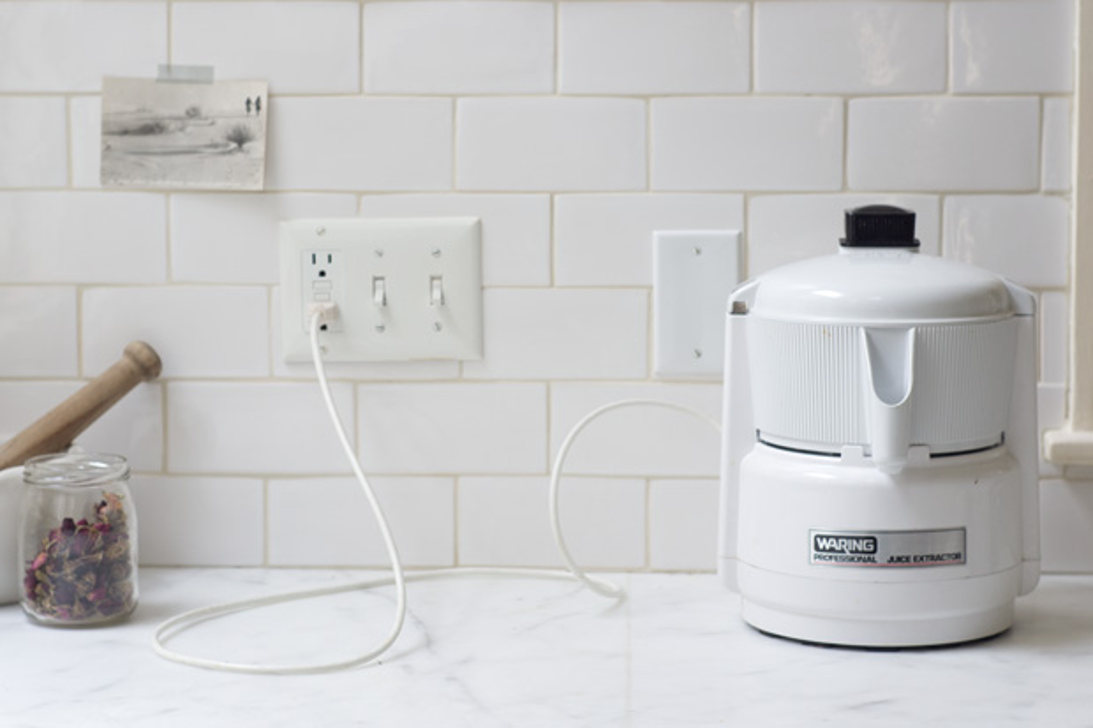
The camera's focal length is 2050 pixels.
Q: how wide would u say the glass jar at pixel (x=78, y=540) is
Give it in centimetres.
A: 8.6cm
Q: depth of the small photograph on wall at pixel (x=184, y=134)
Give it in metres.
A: 1.672m
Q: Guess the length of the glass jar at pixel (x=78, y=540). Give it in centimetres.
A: 12.8cm
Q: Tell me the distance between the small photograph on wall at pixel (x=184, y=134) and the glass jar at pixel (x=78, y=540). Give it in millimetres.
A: 361mm
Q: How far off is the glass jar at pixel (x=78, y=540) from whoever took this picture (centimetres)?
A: 150.5cm
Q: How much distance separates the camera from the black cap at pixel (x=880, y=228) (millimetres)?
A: 1486mm
